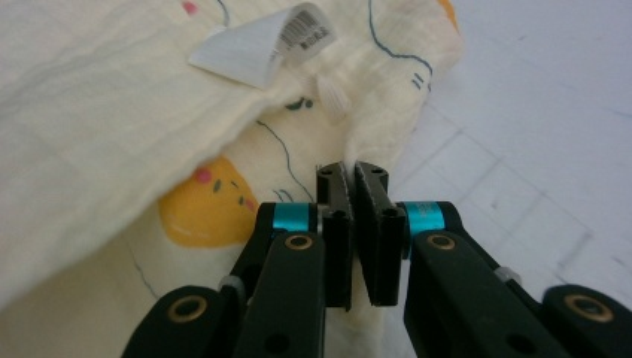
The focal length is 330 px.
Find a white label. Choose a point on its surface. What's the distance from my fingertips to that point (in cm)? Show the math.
Where the fingertips would meet: at (341, 197), depth ≈ 11.2 cm
White label: at (261, 41), depth ≈ 12.6 cm
Ahead = object depth - fingertip depth = 12.6 - 11.2 = 1.4 cm
Right of the fingertips ≈ -3.0 cm
Down from the fingertips ≈ -6.0 cm
Total distance = √(ahead² + right² + down²) = √(1.4² + (-3.0)² + (-6.0)²) = 6.9 cm
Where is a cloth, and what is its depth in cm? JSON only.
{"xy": [112, 149], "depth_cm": 11.2}
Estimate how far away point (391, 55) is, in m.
0.119
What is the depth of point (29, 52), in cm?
14.4
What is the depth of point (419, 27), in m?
0.115
